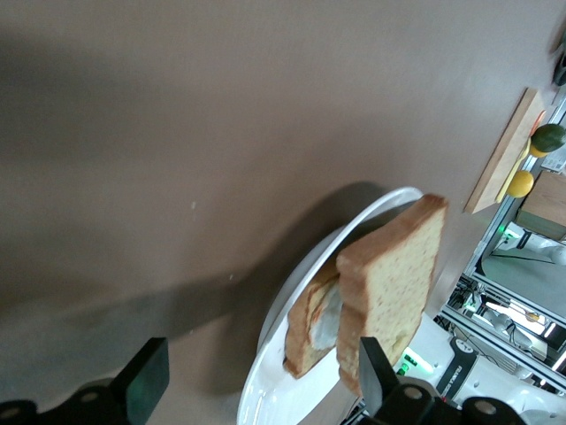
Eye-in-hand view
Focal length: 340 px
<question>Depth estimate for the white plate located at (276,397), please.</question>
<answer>approximately 275 mm</answer>
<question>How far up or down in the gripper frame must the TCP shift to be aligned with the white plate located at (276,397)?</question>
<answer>94 mm down</answer>
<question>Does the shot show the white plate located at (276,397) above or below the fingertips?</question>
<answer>below</answer>
